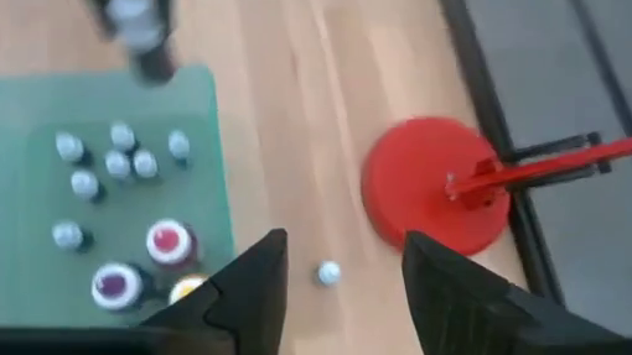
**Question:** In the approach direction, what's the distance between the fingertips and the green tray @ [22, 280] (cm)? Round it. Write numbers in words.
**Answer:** Nineteen centimetres.

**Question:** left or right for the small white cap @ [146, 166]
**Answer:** Left.

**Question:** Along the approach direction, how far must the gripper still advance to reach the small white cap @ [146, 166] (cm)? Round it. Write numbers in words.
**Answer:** Twenty-three centimetres.

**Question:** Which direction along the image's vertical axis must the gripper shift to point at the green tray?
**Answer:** Down.

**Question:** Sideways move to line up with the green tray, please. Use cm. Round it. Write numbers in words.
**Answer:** Left: twenty-five centimetres.

